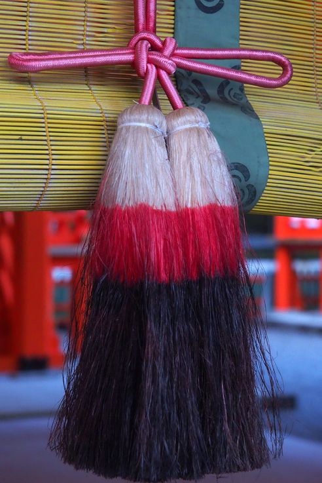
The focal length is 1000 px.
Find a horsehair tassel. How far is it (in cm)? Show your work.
Pixel: (222, 304)
Edges: (190, 107), (248, 469)
Size in pixels = √((248 - 190)² + (469 - 107)²) = 367 px
Physical size ≈ 29.1 cm
Distance from the camera = focal length · physical size / size in pixels = 1000 · 29.1 / 367 = 79.3 cm
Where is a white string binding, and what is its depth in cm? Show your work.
Pixel: (143, 126)
Edges: (120, 124), (165, 133)
Size in pixels = √((165 - 120)² + (133 - 124)²) = 46 px
Physical size ≈ 3.7 cm
Distance from the camera = focal length · physical size / size in pixels = 1000 · 3.7 / 46 = 80.4 cm
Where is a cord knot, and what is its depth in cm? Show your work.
Pixel: (152, 53)
Edges: (128, 42), (176, 65)
Size in pixels = √((176 - 128)² + (65 - 42)²) = 53 px
Physical size ≈ 4.4 cm
Distance from the camera = focal length · physical size / size in pixels = 1000 · 4.4 / 53 = 83.0 cm
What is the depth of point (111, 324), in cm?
78.2
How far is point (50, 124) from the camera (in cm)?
83.0
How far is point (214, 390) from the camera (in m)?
0.776
